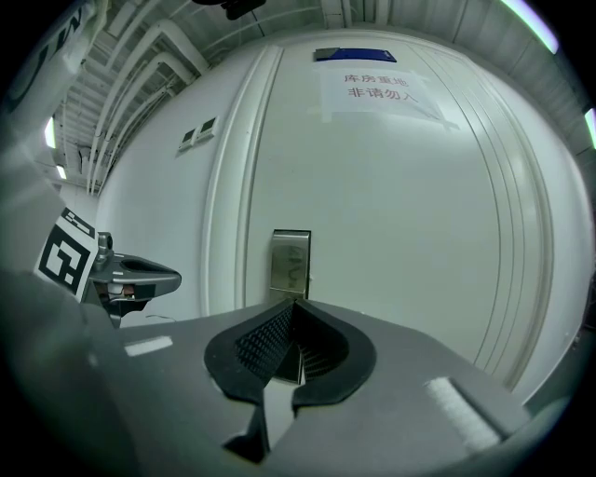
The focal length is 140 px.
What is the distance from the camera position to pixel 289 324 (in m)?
0.097

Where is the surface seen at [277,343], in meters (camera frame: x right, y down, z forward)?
(-0.014, 0.075, 0.084)

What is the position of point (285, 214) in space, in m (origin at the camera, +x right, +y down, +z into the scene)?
(-0.022, -0.037, 0.253)

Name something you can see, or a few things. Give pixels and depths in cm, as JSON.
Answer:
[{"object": "plate", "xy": [291, 260], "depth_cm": 23.4}]

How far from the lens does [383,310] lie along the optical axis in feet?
0.643

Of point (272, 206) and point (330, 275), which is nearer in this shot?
point (330, 275)

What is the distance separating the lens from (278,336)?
0.281ft

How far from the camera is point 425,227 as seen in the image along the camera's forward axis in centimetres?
19.0

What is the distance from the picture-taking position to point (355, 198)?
0.224 meters

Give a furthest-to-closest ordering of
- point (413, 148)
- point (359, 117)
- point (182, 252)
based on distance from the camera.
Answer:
point (182, 252)
point (359, 117)
point (413, 148)

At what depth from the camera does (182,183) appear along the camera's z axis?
35.8 cm

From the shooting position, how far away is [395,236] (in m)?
0.203

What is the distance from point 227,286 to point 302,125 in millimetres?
380

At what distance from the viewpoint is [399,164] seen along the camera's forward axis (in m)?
0.207

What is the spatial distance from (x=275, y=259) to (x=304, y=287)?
6.9 centimetres

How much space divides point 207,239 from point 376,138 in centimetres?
40.5

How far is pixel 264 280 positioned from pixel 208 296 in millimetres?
148

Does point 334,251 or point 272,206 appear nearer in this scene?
point 334,251
